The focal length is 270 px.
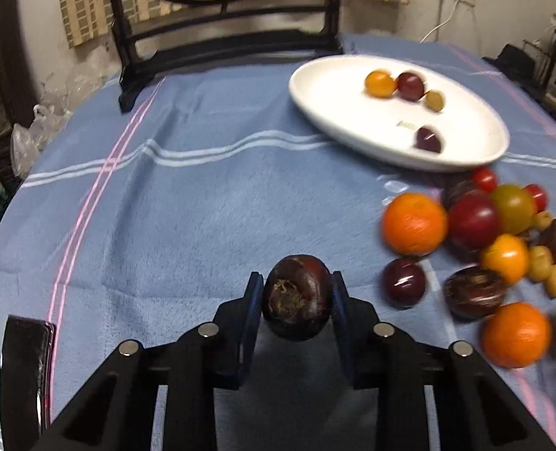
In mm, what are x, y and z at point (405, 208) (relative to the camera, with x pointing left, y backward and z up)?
(-77, -148, 10)

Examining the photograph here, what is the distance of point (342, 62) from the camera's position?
0.31 m

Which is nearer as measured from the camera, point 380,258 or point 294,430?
point 294,430

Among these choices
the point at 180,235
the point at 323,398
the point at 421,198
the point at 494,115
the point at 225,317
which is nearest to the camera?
the point at 225,317

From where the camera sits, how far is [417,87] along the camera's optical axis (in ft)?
0.84

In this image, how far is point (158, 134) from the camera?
244 mm

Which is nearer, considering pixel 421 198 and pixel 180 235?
pixel 421 198

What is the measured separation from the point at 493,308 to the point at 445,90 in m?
0.32

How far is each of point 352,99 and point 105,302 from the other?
0.31 m

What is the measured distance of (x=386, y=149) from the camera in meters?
0.18

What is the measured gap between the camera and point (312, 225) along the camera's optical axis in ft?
0.59

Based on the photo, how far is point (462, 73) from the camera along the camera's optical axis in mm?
384

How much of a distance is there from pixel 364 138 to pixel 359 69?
8.30 inches

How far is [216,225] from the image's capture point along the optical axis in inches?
7.23

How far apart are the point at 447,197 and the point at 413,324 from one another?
0.10 m

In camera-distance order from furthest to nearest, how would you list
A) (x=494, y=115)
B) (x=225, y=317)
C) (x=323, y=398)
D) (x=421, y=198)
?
(x=494, y=115)
(x=421, y=198)
(x=323, y=398)
(x=225, y=317)

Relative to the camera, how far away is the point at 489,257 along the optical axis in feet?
0.43

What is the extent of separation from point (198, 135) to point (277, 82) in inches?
6.11

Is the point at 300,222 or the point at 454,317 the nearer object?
the point at 454,317

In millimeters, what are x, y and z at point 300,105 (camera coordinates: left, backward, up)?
(-19, -219, 107)

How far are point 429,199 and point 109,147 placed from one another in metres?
0.33

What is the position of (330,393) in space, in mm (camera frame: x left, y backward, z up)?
(-25, -114, -86)

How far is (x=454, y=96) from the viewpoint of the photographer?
273 mm
